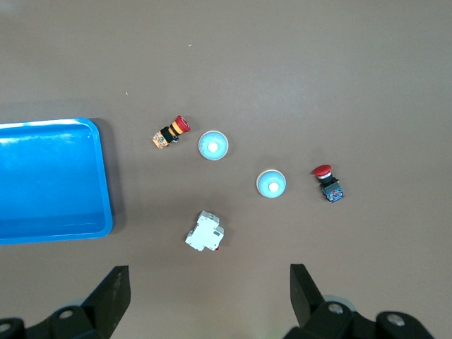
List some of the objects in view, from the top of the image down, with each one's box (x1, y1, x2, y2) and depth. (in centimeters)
1. blue plastic tray: [0, 118, 112, 244], 61.5 cm
2. small blue bowl: [198, 131, 229, 160], 56.8 cm
3. small blue bowl: [256, 170, 286, 198], 58.1 cm
4. white toy car: [185, 210, 224, 251], 60.0 cm

